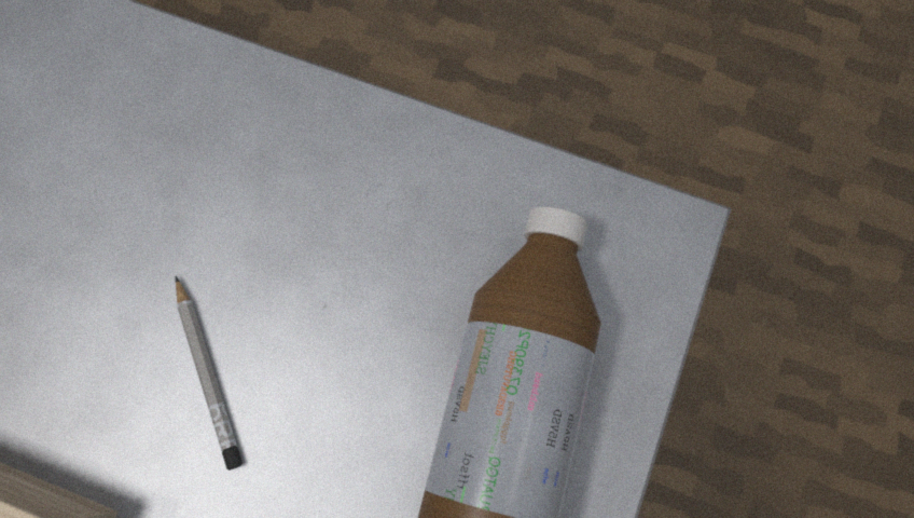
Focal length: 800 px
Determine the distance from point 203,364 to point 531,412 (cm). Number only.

17.6

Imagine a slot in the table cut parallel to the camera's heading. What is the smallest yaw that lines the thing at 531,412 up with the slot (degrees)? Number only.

13

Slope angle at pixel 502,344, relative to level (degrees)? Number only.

25

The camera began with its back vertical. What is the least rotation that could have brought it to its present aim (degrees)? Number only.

77

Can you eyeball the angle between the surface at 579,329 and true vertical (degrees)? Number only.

52

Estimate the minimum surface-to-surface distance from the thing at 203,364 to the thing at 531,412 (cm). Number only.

9.7

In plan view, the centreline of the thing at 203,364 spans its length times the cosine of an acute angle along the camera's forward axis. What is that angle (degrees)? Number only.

22

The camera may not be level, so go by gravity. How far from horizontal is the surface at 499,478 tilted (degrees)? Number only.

2

